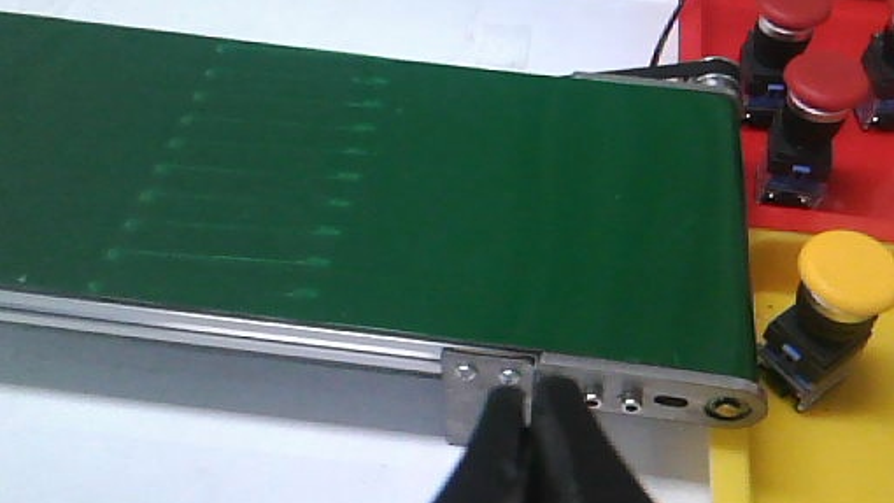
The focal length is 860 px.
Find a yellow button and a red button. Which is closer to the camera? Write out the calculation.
Yellow button: at (849, 270), depth ≈ 31.7 cm
Red button: at (789, 2), depth ≈ 42.8 cm
Comparison: 31.7 < 42.8
Closer: yellow button
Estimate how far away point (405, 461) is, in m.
0.346
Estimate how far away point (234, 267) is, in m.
0.317
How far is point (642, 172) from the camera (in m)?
0.357
